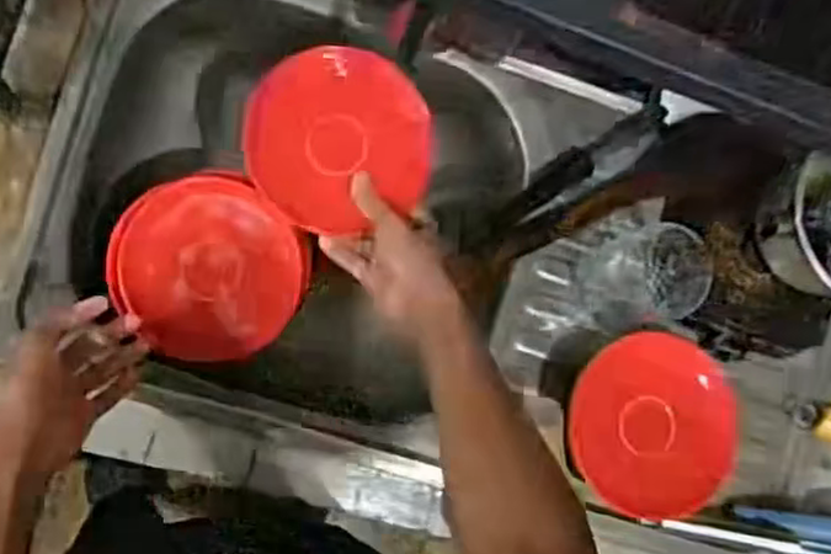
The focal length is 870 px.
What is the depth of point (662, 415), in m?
0.736
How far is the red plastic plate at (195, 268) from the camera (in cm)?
76.6
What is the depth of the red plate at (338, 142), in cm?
74.1
